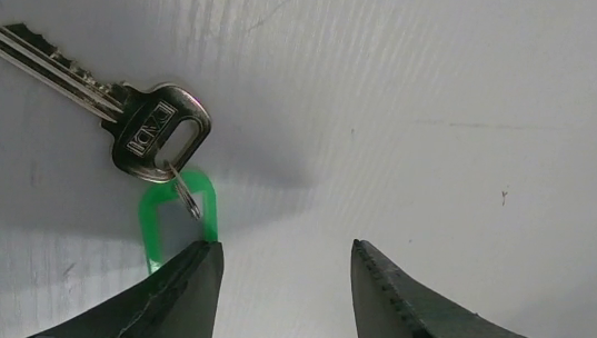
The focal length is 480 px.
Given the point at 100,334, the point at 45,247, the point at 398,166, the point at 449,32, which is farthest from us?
the point at 398,166

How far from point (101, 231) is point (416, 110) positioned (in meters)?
0.111

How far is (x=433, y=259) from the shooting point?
0.235 meters

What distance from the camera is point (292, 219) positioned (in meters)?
0.168

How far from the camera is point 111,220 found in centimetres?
13.0

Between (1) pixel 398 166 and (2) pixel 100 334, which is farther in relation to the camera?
(1) pixel 398 166

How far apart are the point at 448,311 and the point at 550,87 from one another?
0.515 feet

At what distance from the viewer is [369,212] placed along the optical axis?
189mm

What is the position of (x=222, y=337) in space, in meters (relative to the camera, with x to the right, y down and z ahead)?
(-0.029, 0.064, 0.181)

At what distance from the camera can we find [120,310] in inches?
3.39

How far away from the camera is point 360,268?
0.411 ft

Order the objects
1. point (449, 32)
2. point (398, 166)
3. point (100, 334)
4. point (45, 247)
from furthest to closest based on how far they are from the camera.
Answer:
point (398, 166) → point (449, 32) → point (45, 247) → point (100, 334)

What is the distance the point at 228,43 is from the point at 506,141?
14.4cm

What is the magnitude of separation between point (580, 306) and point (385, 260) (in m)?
0.395

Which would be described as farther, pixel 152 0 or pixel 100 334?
pixel 152 0

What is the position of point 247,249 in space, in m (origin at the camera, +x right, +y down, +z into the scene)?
(-0.018, 0.028, 0.163)

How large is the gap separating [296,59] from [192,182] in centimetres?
4.5

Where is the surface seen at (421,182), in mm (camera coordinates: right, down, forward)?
(50, 6, 197)

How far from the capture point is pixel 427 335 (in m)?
0.075

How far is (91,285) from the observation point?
0.137 m

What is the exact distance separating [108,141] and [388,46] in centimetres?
8.6

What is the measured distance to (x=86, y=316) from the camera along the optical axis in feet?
0.279
